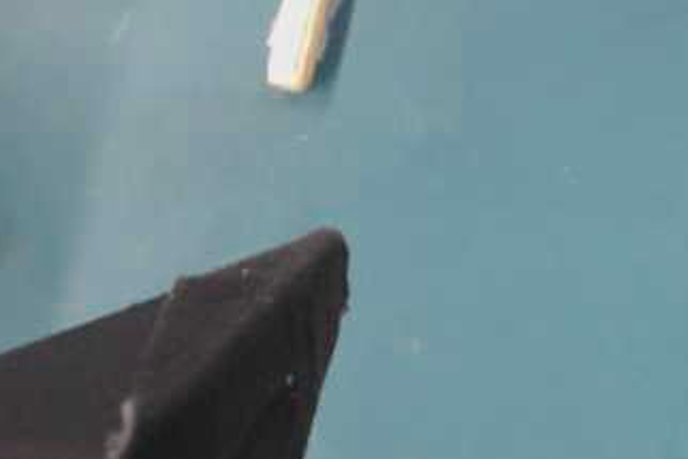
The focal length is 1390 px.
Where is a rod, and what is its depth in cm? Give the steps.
Position in the image: (306, 18)
Opposite edges: (275, 15), (347, 33)
Size in pixels = √((347 − 275)² + (33 − 15)²) = 74 px
Physical size ≈ 1.3 cm
Depth = focal length × physical size ÷ size in pixels = 1390 × 1.3 ÷ 74 = 24.4 cm
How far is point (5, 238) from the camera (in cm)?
23.9
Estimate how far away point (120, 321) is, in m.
0.118
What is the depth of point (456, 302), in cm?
23.8
